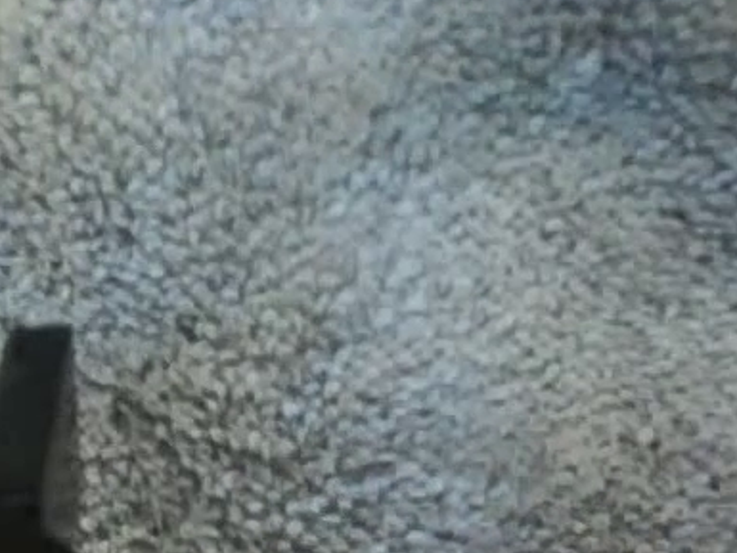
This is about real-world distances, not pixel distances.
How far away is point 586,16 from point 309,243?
0.166 ft

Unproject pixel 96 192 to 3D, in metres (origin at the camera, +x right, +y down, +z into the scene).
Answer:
(-0.040, -0.012, 0.203)

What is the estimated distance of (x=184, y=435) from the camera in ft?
0.703

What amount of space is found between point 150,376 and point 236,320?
0.63 inches

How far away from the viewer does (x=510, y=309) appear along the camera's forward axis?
21.0cm

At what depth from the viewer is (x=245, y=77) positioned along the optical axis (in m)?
0.198

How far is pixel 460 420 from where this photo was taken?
0.215 meters

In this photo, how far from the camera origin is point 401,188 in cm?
20.4

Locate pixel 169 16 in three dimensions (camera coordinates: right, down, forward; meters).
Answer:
(-0.028, -0.037, 0.196)

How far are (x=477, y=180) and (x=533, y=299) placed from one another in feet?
0.065

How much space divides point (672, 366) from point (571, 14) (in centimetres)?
5.5

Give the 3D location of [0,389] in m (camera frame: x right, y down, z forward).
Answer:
(-0.036, 0.011, 0.137)

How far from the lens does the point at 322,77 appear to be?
0.652 ft

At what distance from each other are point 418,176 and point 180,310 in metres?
0.041

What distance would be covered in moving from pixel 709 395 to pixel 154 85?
0.094 m

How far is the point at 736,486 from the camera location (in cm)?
21.9

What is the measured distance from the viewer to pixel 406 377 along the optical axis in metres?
0.213

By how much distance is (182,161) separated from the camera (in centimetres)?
20.2
